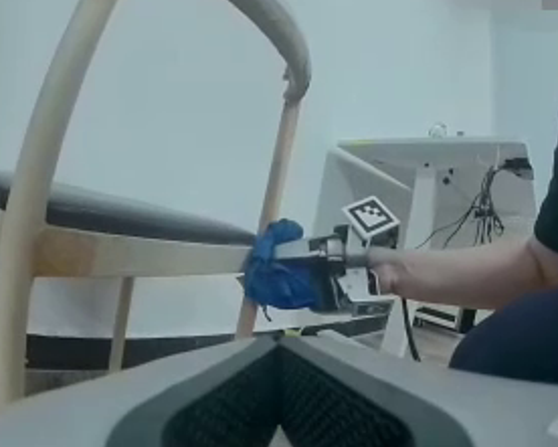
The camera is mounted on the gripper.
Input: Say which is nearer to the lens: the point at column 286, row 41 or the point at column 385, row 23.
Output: point at column 286, row 41
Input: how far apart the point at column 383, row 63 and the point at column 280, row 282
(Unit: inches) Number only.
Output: 47.0
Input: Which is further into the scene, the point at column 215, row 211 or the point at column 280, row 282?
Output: point at column 215, row 211
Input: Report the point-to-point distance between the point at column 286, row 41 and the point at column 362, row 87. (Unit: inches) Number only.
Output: 37.7
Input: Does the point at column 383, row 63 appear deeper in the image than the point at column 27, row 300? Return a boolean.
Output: true
